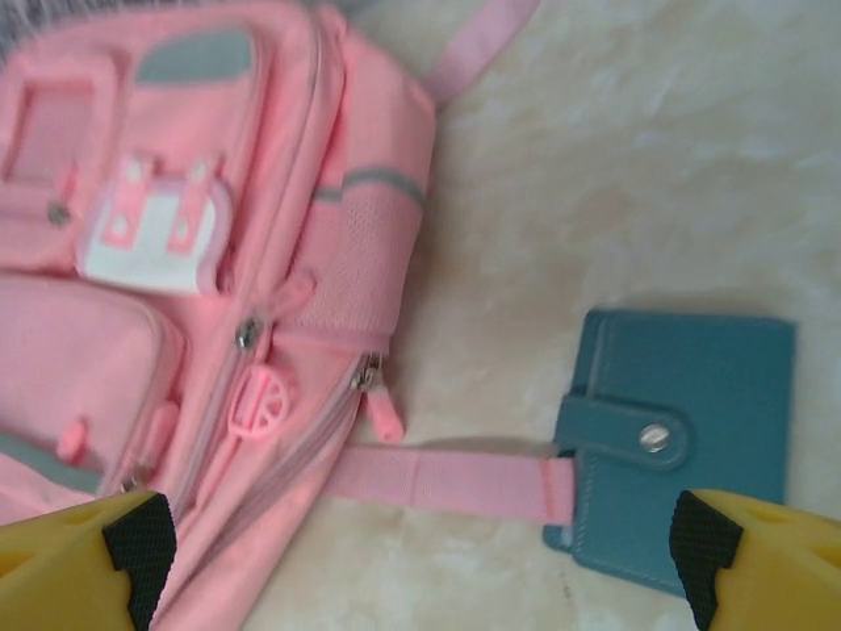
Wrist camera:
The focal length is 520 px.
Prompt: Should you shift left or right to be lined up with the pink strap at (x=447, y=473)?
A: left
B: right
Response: B

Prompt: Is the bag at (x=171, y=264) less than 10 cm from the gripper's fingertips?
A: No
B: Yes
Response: A

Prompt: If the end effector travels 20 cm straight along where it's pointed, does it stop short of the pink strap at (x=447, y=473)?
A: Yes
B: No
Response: B

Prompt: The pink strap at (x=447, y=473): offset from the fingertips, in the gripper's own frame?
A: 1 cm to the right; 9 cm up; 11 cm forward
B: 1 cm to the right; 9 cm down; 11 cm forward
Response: B

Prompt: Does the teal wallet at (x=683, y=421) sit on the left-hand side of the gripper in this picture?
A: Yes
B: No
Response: B

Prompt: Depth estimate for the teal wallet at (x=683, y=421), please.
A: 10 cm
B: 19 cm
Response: B

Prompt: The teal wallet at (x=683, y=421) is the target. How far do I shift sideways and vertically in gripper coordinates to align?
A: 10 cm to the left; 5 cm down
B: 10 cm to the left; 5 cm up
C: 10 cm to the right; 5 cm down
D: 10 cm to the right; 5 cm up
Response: C

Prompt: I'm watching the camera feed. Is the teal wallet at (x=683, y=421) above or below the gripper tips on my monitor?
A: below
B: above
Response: B

